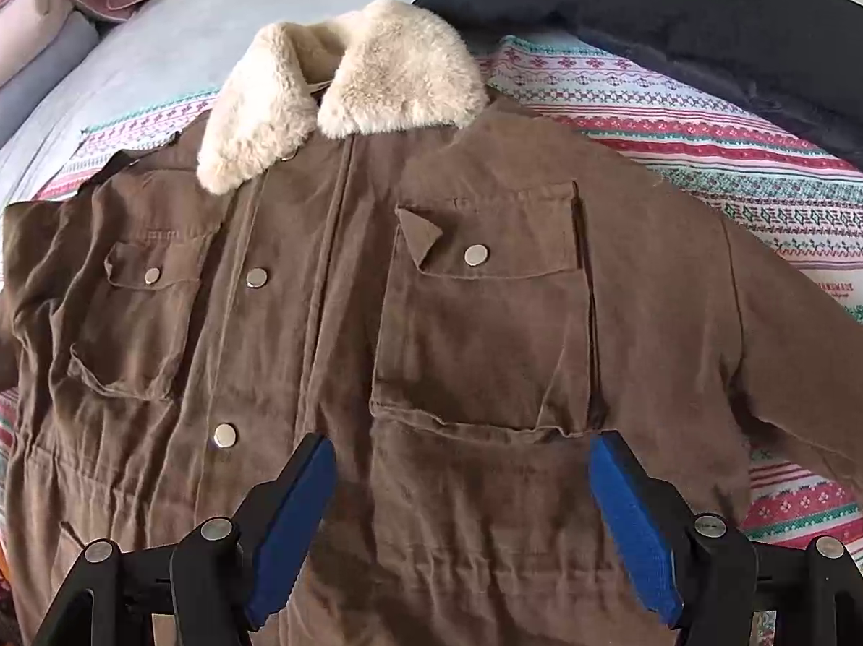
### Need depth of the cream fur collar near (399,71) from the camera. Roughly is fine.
11 inches.

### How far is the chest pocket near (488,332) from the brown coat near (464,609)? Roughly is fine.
6 inches.

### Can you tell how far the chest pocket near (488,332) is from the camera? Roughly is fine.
9 inches.

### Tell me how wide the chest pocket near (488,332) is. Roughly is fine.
4 inches.

